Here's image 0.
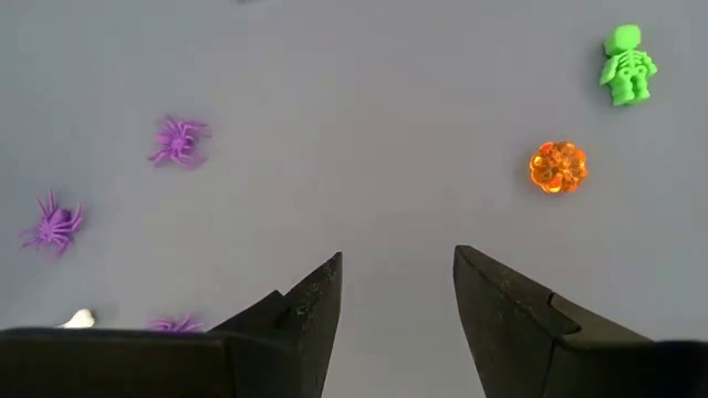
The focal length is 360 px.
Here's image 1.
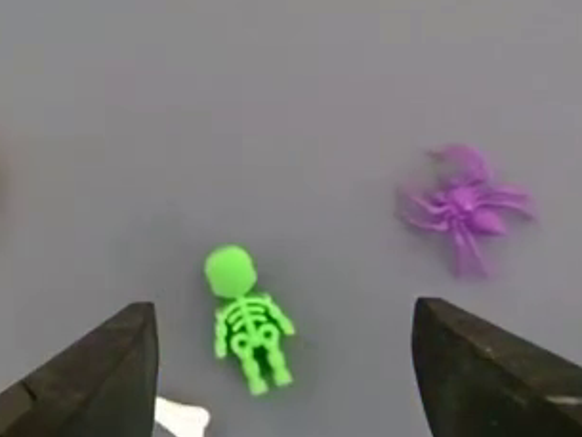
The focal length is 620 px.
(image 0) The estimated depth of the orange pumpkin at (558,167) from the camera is 15.7 centimeters.
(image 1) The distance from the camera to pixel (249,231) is 15.2 centimeters.
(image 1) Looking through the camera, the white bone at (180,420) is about 14.4 centimeters away.
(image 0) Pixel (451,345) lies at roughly 15.9 centimeters from the camera.
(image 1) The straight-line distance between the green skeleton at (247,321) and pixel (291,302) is 1.5 centimeters.
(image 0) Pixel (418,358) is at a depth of 15.9 centimeters.
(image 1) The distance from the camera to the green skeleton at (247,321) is 14.1 centimeters.
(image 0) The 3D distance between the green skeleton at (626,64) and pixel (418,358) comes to 16.1 centimeters.
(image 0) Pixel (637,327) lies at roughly 15.4 centimeters from the camera.
